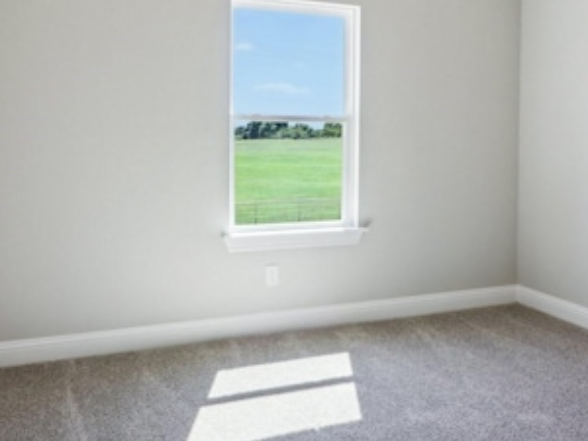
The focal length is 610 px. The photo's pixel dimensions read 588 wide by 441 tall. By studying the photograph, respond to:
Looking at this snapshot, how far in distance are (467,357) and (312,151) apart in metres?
1.53

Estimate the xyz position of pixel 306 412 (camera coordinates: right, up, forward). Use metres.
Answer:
(0.06, -0.85, 2.83)

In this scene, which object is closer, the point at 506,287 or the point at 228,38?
the point at 228,38

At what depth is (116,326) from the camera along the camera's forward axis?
3.49m

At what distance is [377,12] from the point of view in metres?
3.84

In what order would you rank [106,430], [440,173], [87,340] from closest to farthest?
1. [106,430]
2. [87,340]
3. [440,173]

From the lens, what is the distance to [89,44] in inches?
127

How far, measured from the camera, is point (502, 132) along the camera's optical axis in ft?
14.2

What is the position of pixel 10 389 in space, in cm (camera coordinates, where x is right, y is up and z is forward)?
(-136, -79, 304)

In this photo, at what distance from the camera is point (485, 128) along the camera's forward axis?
4.27 meters

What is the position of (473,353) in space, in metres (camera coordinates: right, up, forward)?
(1.02, -0.74, 3.54)

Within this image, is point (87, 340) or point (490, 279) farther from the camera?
point (490, 279)

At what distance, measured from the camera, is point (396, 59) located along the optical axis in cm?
394

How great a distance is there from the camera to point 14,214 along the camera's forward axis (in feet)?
10.6

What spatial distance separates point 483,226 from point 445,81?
3.53ft

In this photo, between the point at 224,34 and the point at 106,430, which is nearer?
the point at 106,430

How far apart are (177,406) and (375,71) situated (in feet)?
7.67

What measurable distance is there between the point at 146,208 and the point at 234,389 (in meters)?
1.11

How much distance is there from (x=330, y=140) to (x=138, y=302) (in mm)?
1546

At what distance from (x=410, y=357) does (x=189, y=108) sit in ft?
6.17

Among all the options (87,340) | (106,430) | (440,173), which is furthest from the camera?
(440,173)

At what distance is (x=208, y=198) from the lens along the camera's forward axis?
141 inches

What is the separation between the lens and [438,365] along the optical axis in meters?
3.37
